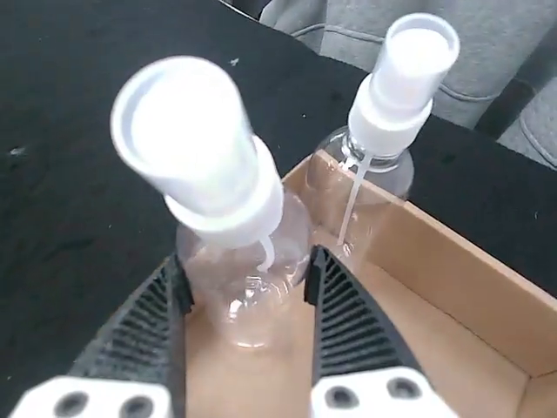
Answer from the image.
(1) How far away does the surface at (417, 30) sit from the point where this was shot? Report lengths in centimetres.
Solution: 10.8 cm
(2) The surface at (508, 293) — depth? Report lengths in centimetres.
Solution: 17.7 cm
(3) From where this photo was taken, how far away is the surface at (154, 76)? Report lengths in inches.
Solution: 2.7 in
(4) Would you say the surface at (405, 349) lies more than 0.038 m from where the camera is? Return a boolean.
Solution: True
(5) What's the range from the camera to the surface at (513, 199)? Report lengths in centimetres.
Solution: 25.7 cm
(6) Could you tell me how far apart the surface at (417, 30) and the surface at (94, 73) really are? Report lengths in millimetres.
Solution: 267 mm
